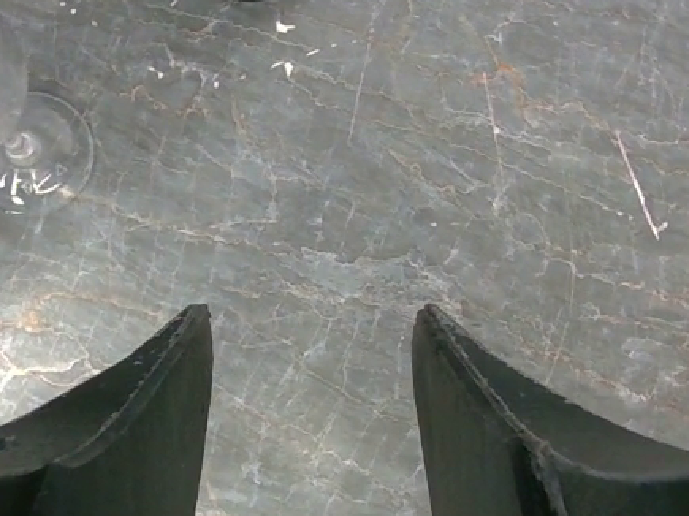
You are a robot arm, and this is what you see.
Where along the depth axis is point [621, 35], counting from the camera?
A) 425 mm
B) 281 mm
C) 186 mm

A)

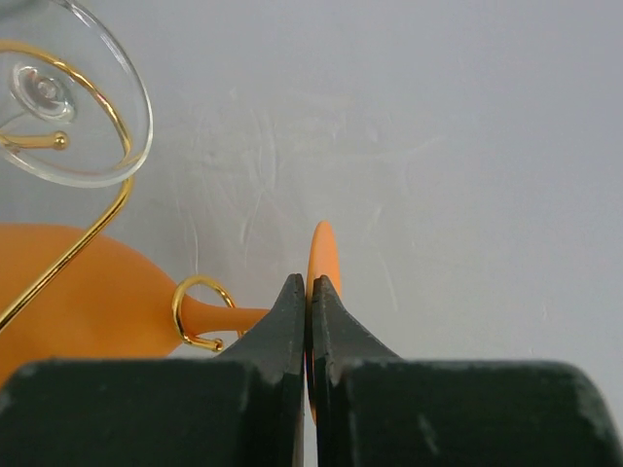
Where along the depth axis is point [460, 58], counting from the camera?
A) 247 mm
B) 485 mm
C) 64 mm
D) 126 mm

A)

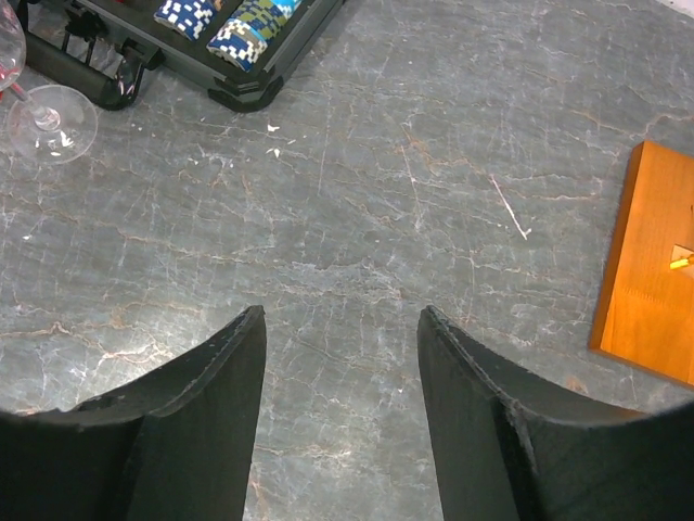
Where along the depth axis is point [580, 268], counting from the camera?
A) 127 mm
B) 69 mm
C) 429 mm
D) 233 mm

C)

